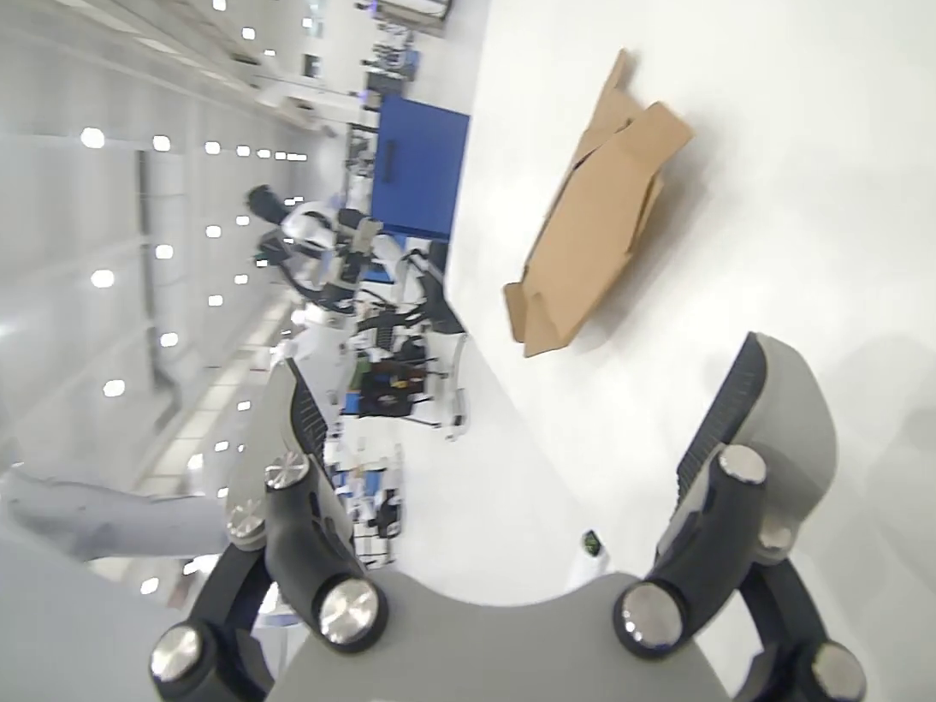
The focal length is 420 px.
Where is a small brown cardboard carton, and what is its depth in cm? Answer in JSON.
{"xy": [609, 189], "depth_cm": 21.8}
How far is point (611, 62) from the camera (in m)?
0.301
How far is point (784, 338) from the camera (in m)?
0.158
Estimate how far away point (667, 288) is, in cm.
22.0
